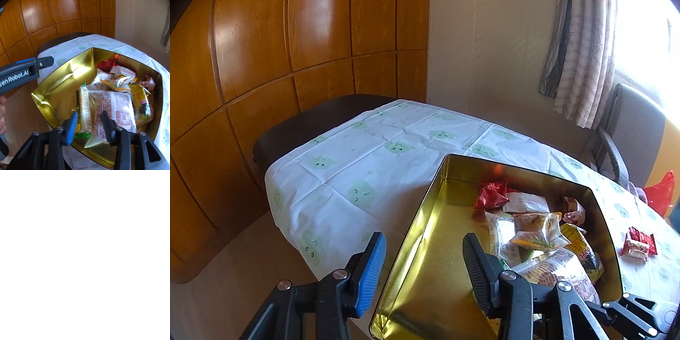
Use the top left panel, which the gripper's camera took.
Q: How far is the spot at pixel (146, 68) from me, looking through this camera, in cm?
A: 19.8 cm
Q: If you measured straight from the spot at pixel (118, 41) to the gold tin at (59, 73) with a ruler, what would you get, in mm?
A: 484 mm
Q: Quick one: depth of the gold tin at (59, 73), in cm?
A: 23.5 cm
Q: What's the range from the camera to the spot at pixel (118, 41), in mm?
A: 477 mm
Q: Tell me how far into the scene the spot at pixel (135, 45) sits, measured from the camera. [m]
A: 1.123 m
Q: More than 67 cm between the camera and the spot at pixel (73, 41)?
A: No
